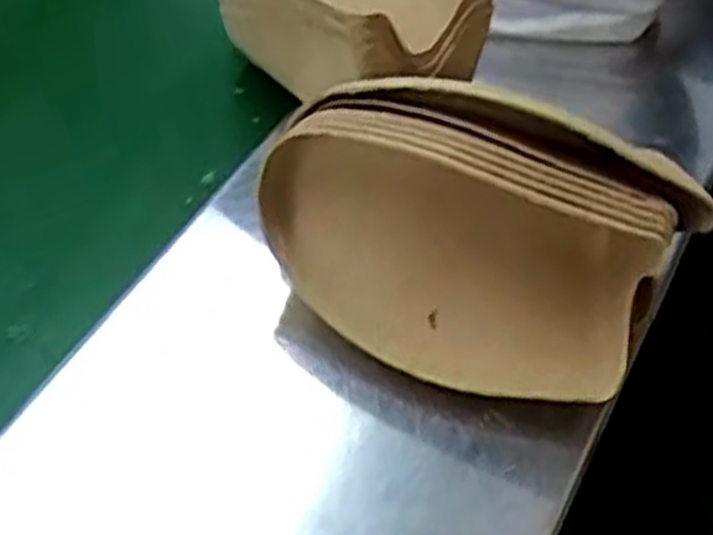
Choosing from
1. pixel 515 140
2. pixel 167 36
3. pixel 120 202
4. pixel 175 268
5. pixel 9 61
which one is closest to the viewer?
pixel 515 140

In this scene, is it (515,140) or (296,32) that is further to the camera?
(296,32)

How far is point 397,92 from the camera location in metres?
0.42

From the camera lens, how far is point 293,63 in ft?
1.71

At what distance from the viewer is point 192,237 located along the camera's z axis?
50.2cm

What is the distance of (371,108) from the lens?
0.42m

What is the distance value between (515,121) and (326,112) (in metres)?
0.09

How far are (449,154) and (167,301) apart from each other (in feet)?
0.61

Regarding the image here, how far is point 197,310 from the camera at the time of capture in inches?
20.50

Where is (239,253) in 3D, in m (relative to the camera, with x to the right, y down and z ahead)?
(-0.066, -0.008, 0.528)

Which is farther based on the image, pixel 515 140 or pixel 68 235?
pixel 68 235

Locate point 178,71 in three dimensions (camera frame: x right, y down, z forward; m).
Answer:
(-0.167, -0.185, 0.884)

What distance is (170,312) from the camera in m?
0.51

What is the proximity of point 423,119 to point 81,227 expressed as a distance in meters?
0.24

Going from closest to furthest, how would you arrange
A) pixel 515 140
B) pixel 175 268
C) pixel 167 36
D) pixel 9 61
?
pixel 515 140 → pixel 175 268 → pixel 167 36 → pixel 9 61

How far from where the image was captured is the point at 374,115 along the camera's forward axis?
0.41 metres

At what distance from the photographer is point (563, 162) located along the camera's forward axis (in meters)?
0.41

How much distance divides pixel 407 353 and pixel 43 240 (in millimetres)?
231

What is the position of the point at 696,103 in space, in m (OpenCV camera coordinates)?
(0.209, -0.101, 0.581)

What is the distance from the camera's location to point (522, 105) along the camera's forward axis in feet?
1.41

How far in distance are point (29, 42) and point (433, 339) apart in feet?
3.66

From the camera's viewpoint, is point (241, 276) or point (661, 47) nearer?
point (241, 276)

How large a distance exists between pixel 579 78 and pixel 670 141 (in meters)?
0.07
